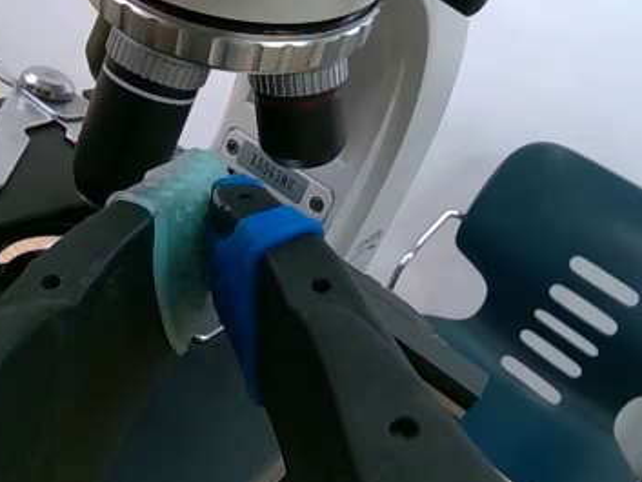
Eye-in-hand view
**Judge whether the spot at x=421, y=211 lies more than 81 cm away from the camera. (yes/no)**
yes

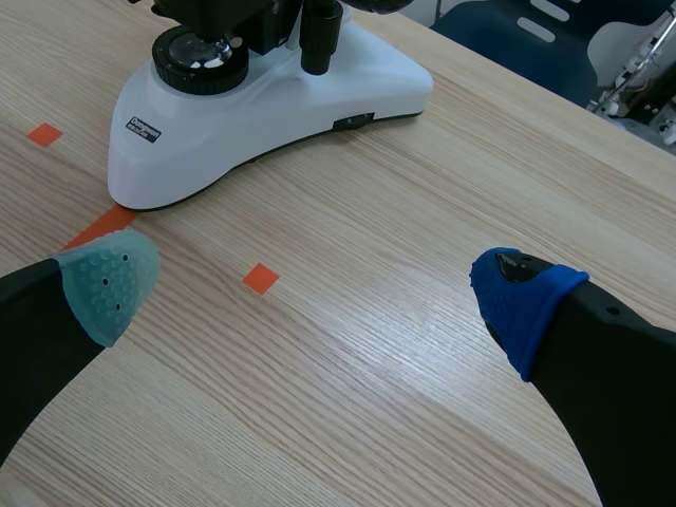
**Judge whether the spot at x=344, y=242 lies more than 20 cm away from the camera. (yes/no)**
yes

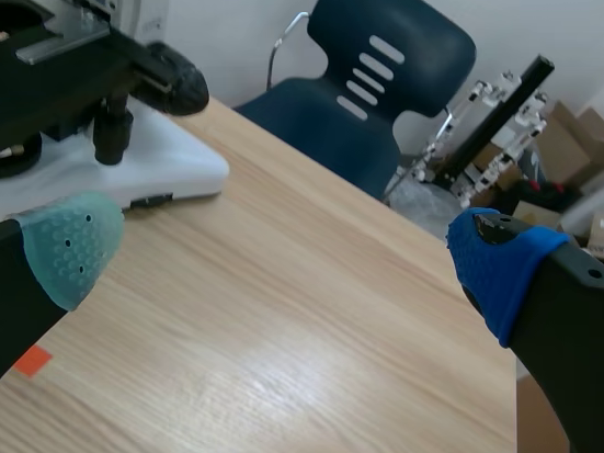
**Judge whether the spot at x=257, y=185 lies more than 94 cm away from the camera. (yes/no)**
no

